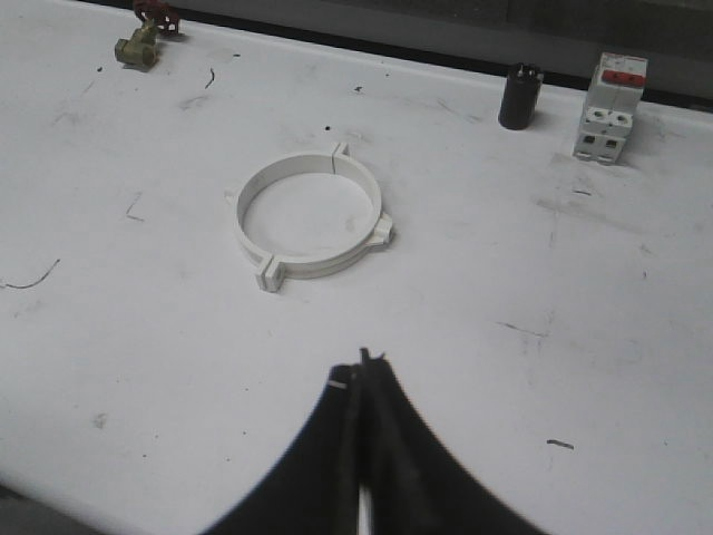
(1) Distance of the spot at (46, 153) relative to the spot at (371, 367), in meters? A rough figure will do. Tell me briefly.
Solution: The distance separating the spot at (371, 367) and the spot at (46, 153) is roughly 0.51 m.
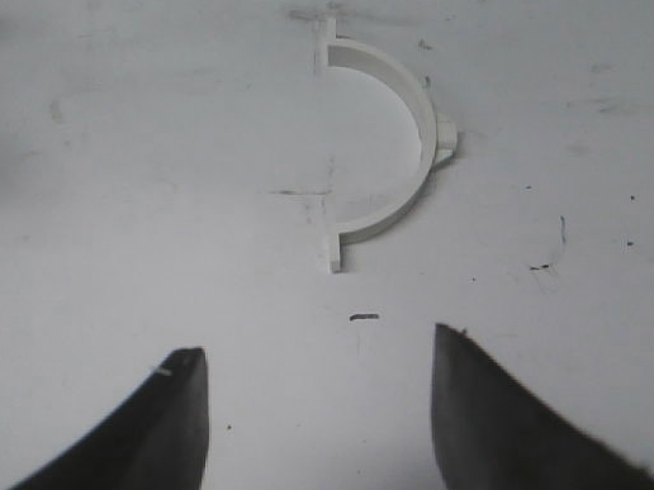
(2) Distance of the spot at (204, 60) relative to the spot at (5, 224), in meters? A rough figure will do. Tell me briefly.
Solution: The distance separating the spot at (5, 224) and the spot at (204, 60) is roughly 0.15 m.
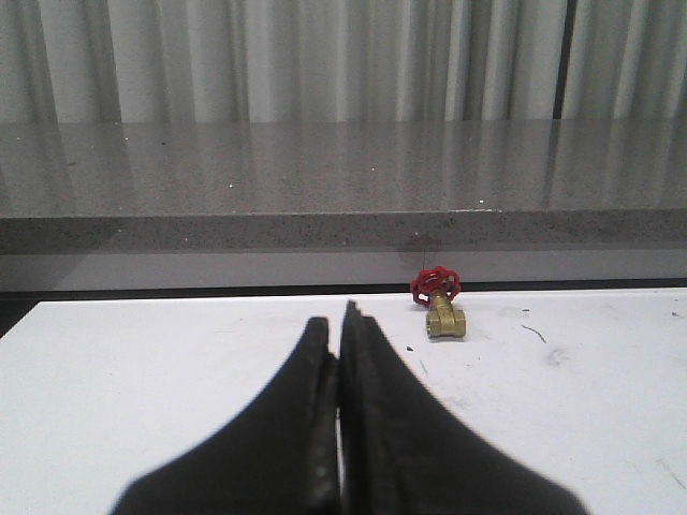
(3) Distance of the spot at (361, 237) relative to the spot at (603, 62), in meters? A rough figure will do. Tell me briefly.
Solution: The distance separating the spot at (603, 62) and the spot at (361, 237) is roughly 0.87 m.
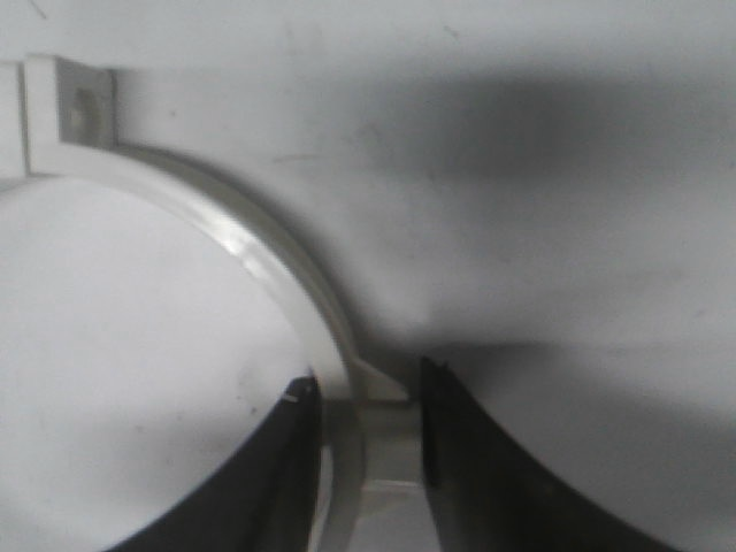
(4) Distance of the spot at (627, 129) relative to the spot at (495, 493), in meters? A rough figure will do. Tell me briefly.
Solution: The distance separating the spot at (495, 493) and the spot at (627, 129) is roughly 0.08 m.
